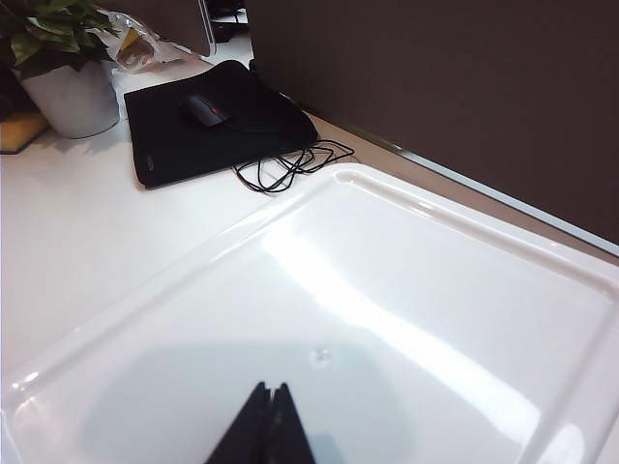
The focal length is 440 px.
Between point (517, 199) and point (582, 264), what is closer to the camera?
point (582, 264)

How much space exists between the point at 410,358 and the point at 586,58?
0.29 metres

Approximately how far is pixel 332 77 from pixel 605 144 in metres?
0.38

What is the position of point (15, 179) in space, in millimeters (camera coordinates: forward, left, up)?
(695, 471, 81)

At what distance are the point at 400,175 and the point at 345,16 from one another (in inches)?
8.56

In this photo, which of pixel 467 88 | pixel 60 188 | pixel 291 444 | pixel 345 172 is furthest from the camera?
pixel 60 188

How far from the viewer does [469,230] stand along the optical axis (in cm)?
48.0

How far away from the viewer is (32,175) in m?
0.70

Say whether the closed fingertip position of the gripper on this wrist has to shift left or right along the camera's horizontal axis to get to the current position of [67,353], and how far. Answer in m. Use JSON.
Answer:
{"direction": "left", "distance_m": 0.224}

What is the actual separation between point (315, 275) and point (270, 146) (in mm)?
280

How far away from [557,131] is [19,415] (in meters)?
0.55

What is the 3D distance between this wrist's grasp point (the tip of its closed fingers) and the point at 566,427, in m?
0.31

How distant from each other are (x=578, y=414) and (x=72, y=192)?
0.67 m

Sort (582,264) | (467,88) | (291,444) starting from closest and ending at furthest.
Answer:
1. (291,444)
2. (582,264)
3. (467,88)

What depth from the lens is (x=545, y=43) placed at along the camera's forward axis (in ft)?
1.29

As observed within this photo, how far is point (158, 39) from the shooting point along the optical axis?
0.99 meters

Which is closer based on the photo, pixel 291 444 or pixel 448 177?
pixel 291 444

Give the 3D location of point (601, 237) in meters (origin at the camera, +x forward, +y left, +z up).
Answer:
(0.458, -0.296, -0.007)

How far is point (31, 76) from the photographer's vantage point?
25.65 inches

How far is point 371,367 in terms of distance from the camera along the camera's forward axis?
0.37m

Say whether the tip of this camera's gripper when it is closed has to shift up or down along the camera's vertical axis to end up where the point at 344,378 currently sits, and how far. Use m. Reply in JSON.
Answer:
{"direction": "down", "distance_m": 0.085}

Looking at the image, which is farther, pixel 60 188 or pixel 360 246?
pixel 60 188

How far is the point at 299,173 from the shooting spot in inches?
24.86

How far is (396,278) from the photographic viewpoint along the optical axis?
44.2cm

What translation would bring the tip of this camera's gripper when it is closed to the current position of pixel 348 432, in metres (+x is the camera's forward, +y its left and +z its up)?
(0.234, -0.034, -0.114)

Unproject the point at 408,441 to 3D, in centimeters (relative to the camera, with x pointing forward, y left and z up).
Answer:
(32.2, -6.8, -15.4)

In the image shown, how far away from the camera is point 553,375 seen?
35.3 centimetres
